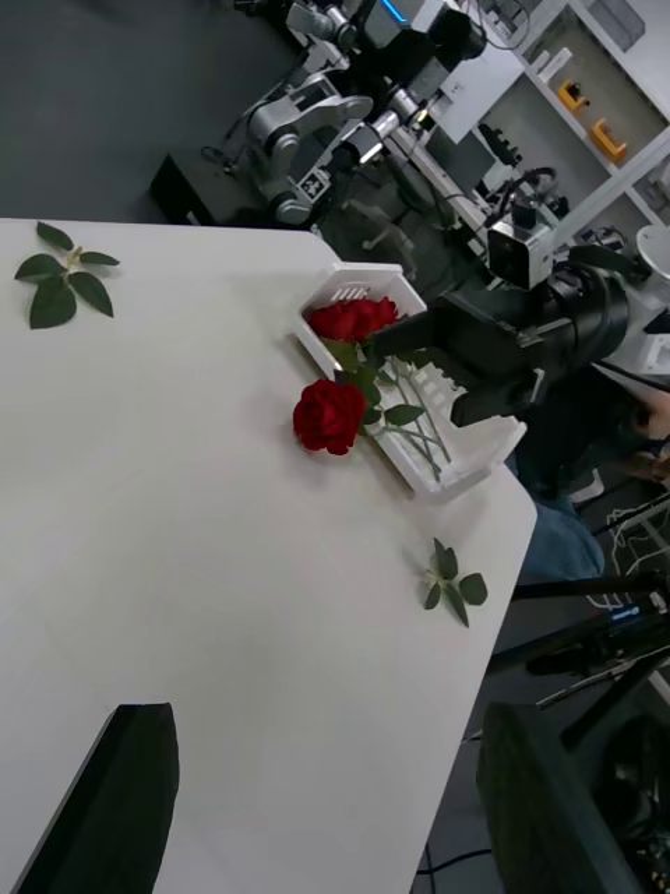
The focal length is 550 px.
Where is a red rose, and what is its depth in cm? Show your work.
Position in the image: (334, 416)
Opposite edges: (293, 411), (361, 422)
Apparent size = √((361 - 293)² + (422 - 411)²) = 69 px
Real size ≈ 8.3 cm
Depth = focal length × real size / apparent size = 550 × 8.3 / 69 = 66.2 cm
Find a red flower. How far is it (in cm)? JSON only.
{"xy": [362, 317], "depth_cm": 82.8}
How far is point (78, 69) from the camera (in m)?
2.47
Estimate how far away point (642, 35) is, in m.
4.40
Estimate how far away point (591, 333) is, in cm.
41.3
